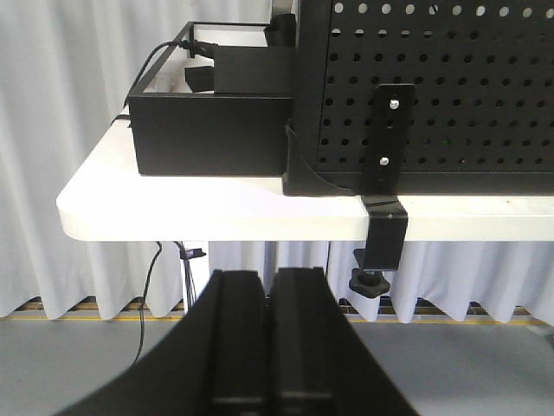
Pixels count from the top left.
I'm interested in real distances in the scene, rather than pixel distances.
The segment joining pixel <434, 15> and pixel <531, 254> has a length of 1248mm.
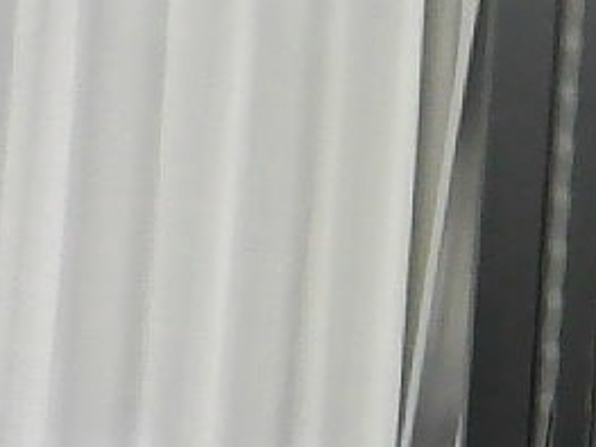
The segment joining pixel <141, 389> and pixel <236, 291> has a length of 130mm.
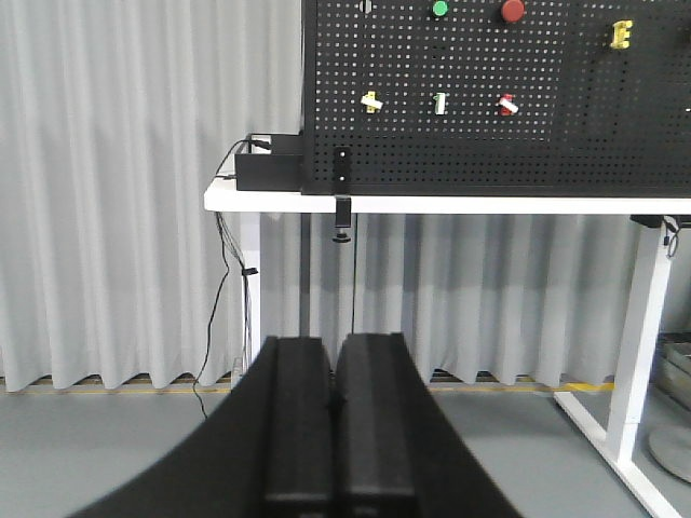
The segment joining pixel <401, 352> and pixel <125, 435> has a length of 1761mm.
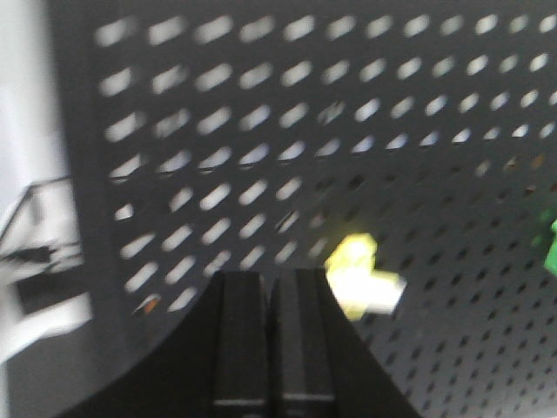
The segment joining pixel <232, 244> and pixel <392, 73> has a length of 99mm.
